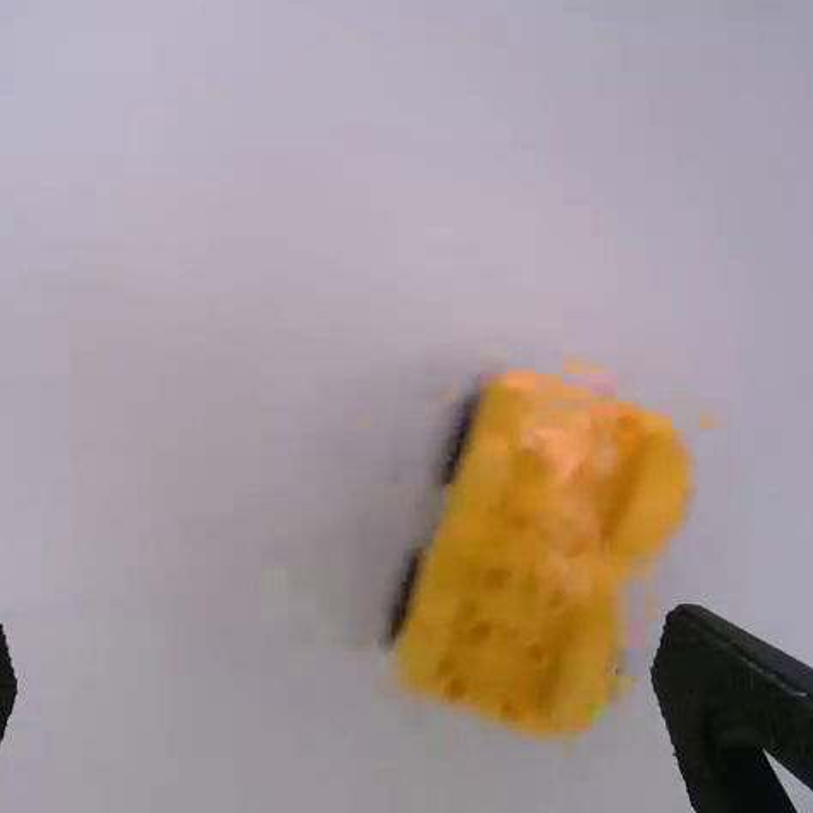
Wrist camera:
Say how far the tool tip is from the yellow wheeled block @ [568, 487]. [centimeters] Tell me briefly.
It measures 10 centimeters.
